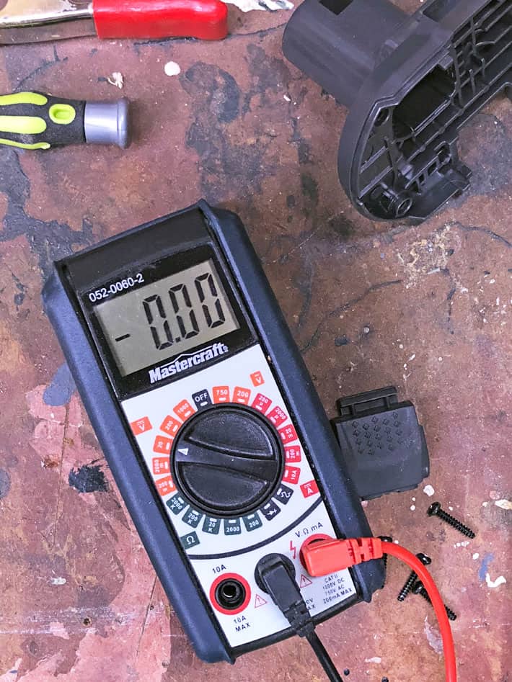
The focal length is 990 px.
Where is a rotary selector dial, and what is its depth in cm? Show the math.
Pixel: (228, 461)
Opposite edges: (183, 494), (272, 426)
Size in pixels = sqrt((272 - 183)^2 + (494 - 426)^2) = 112 px
True size ≈ 4.1 cm
Depth = focal length * true size / size in pixels = 990 * 4.1 / 112 = 36.2 cm
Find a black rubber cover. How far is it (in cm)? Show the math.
Pixel: (382, 442)
Opposite edges: (362, 393), (401, 491)
Size in pixels = sqrt((401 - 362)^2 + (491 - 393)^2) = 105 px
True size ≈ 4.1 cm
Depth = focal length * true size / size in pixels = 990 * 4.1 / 105 = 38.7 cm
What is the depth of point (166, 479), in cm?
36.3
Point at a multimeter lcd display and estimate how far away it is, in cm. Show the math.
Pixel: (166, 317)
Opposite edges: (107, 341), (226, 294)
Size in pixels = sqrt((226 - 107)^2 + (341 - 294)^2) = 128 px
True size ≈ 4.6 cm
Depth = focal length * true size / size in pixels = 990 * 4.6 / 128 = 35.6 cm
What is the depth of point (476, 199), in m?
0.416
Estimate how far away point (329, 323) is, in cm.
41.6
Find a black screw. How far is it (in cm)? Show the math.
Pixel: (449, 519)
Opposite edges: (430, 505), (474, 536)
Size in pixels = sqrt((474 - 430)^2 + (536 - 505)^2) = 54 px
True size ≈ 2.3 cm
Depth = focal length * true size / size in pixels = 990 * 2.3 / 54 = 42.2 cm
